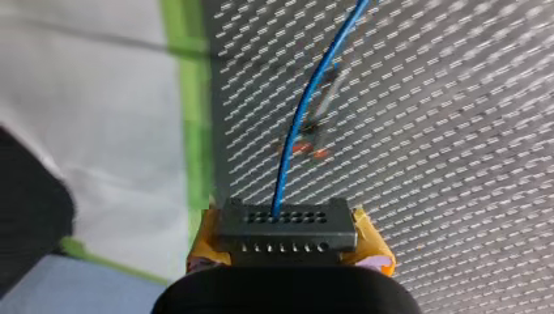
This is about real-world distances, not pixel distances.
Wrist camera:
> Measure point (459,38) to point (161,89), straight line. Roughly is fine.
342 mm
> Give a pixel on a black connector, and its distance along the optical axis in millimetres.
(288,221), 121 mm
